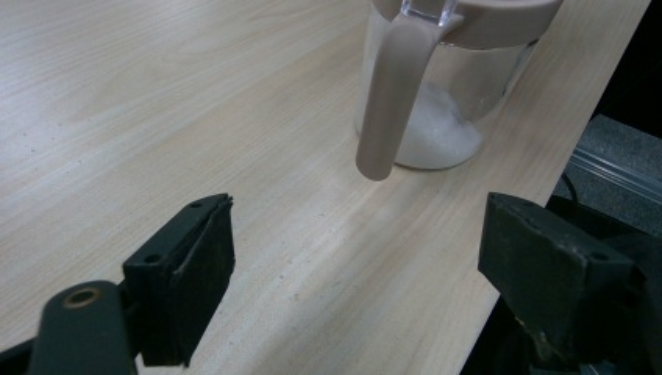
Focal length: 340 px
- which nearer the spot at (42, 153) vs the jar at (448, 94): The jar at (448, 94).
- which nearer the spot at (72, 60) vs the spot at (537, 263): The spot at (537, 263).
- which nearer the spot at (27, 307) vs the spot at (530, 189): The spot at (27, 307).
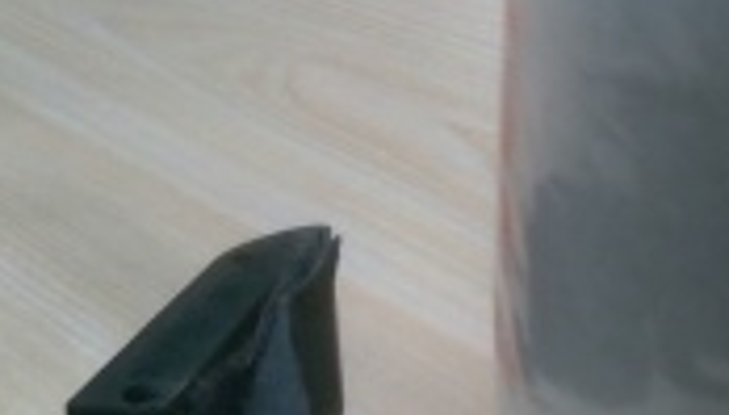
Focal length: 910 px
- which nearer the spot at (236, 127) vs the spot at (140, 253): The spot at (140, 253).
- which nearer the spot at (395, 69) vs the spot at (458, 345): The spot at (458, 345).
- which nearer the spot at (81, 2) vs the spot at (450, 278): The spot at (450, 278).
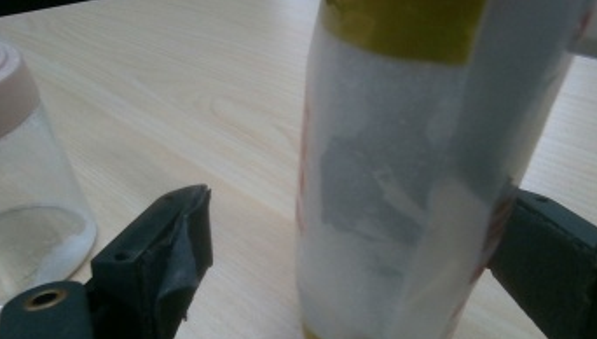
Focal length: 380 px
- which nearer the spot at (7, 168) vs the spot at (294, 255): The spot at (7, 168).
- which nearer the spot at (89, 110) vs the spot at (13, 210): The spot at (13, 210).
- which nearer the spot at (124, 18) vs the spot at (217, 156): The spot at (217, 156).
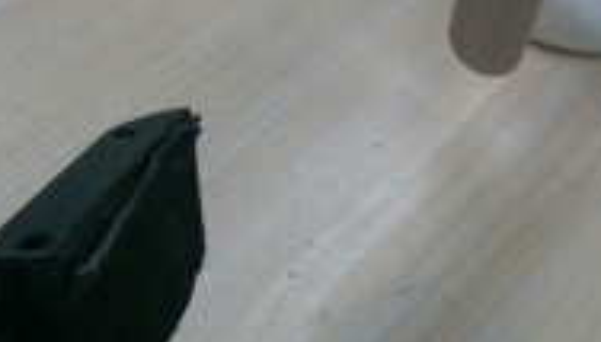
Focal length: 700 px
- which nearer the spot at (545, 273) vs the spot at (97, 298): The spot at (97, 298).
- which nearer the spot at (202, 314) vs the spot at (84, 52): The spot at (202, 314).
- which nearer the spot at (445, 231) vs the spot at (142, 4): The spot at (445, 231).
